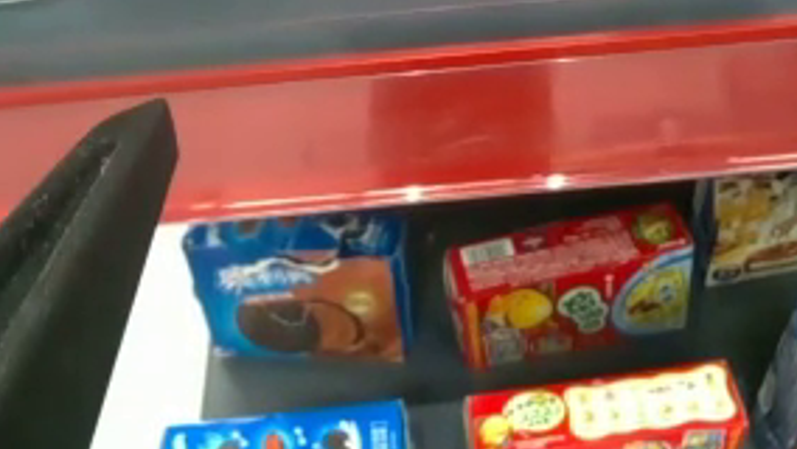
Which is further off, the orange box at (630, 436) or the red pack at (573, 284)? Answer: the red pack
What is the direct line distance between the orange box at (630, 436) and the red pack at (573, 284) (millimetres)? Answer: around 114 millimeters
